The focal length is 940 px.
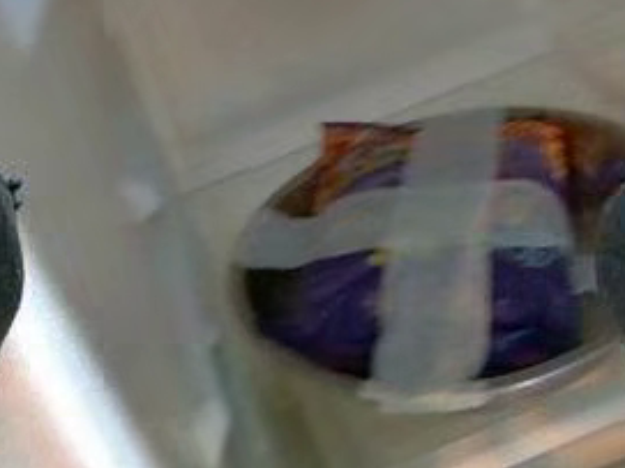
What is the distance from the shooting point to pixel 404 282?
0.337 metres

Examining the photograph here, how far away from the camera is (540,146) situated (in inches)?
14.95

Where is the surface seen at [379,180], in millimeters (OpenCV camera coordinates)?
(27, -22, 387)

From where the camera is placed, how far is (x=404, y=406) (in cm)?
30.5

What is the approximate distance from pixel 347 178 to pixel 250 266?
0.058 meters

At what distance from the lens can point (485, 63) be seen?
1.697 ft

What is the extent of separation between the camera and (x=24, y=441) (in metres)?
0.142

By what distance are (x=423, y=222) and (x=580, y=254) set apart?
6.0cm

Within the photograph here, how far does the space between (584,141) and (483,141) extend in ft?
0.133

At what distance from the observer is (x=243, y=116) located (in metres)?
0.495

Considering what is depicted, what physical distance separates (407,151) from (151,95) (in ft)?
0.480

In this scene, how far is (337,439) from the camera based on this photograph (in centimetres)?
31.2

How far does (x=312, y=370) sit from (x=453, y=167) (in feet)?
0.359

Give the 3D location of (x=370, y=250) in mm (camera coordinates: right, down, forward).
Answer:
(21, 6, 354)

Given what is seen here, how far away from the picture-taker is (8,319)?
0.340ft

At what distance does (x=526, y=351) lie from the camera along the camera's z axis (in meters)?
0.308

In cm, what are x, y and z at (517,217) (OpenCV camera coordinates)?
(7.4, -0.6, 34.8)
